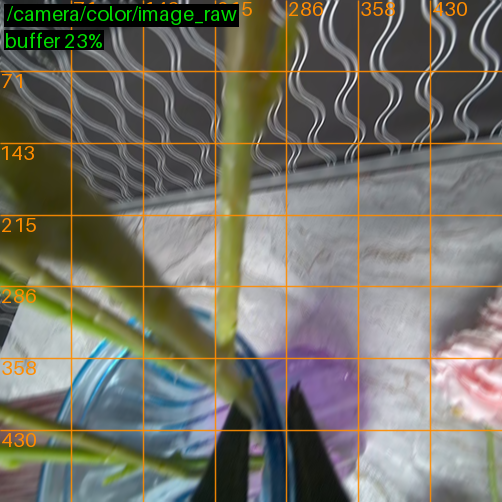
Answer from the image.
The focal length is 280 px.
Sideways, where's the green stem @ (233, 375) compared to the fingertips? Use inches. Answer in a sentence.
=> In the left-right direction, the green stem @ (233, 375) is displaced from the claw by 0.5 inches left.
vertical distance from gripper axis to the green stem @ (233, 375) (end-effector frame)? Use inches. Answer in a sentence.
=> The gripper's vertical error to the green stem @ (233, 375), expressed in its own frame, is 0.5 inches up.
